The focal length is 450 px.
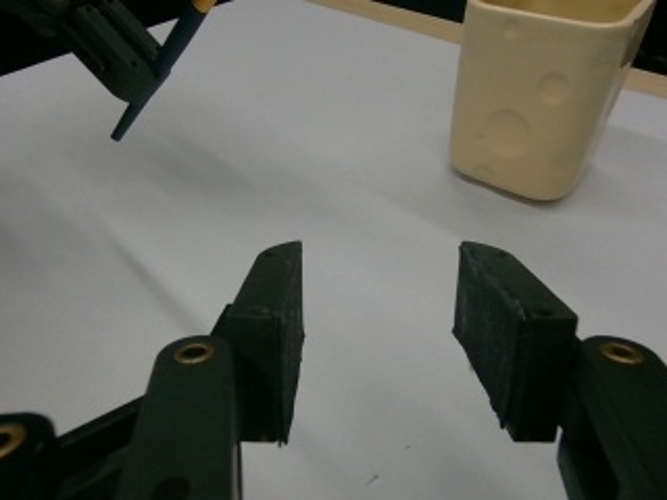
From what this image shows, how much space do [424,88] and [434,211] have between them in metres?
0.167

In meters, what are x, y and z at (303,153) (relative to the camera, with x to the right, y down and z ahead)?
(-0.022, -0.072, 0.339)

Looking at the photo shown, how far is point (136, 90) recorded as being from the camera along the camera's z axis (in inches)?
8.17

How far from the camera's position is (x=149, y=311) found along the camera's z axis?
243 mm

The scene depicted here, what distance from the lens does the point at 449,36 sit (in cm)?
52.8

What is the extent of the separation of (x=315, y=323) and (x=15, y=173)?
273 mm

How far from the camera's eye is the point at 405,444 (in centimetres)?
18.5

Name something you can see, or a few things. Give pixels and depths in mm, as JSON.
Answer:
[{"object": "stick", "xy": [132, 115], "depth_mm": 231}, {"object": "cup", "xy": [536, 98], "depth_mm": 233}]

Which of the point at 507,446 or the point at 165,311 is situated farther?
the point at 165,311

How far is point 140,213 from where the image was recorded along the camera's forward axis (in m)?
0.301

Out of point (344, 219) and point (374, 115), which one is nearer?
point (344, 219)

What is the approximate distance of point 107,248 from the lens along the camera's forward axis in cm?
27.9

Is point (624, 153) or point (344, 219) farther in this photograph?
point (624, 153)

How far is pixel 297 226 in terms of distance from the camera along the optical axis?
11.13 inches

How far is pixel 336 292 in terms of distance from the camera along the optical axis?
0.243m

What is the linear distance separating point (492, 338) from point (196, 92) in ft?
1.329

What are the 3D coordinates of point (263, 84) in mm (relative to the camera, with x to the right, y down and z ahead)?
(-65, -155, 425)

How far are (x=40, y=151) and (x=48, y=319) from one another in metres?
0.187
